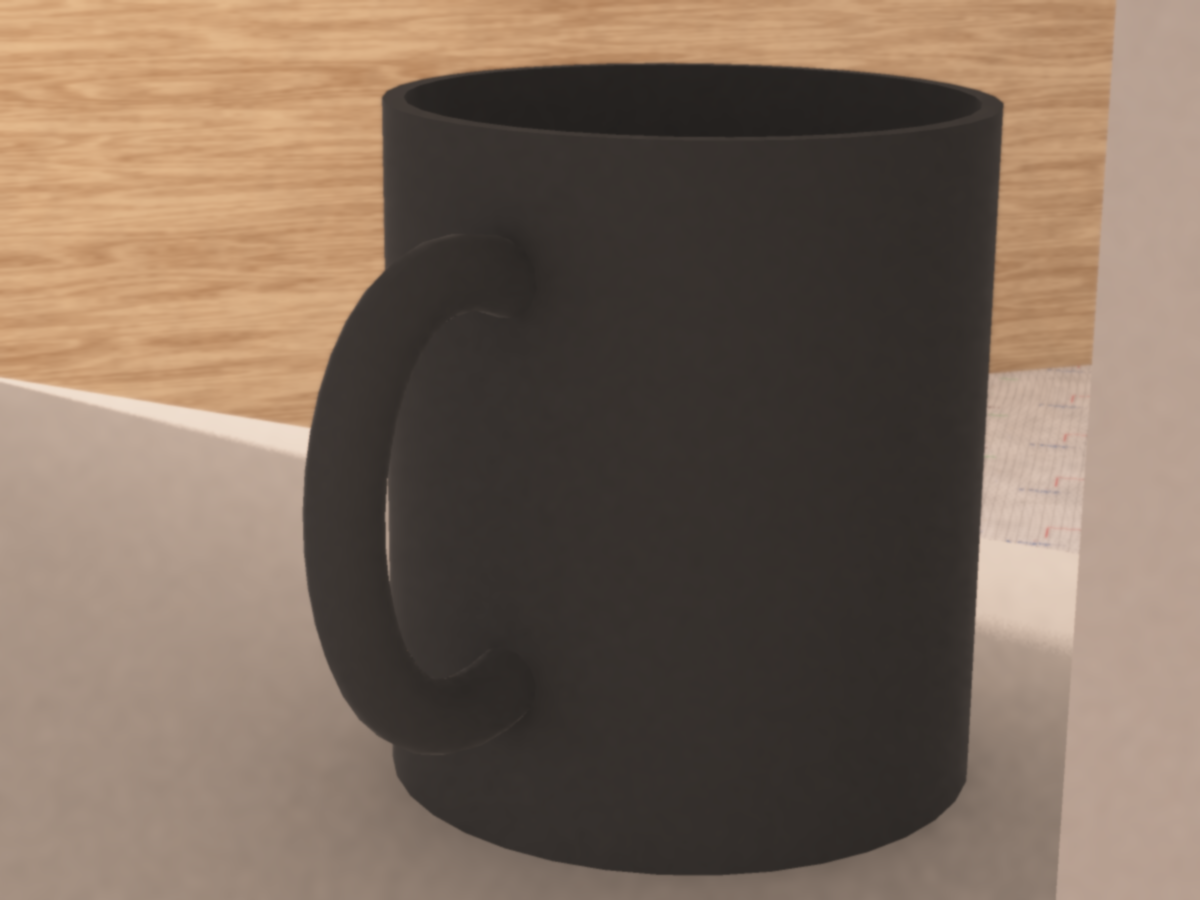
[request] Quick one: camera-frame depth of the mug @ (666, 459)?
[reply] approximately 299 mm
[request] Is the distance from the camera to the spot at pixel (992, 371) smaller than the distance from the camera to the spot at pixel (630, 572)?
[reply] no
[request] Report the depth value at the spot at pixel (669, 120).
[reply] approximately 371 mm
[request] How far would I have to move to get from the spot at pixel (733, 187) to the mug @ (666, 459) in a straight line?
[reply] approximately 36 mm
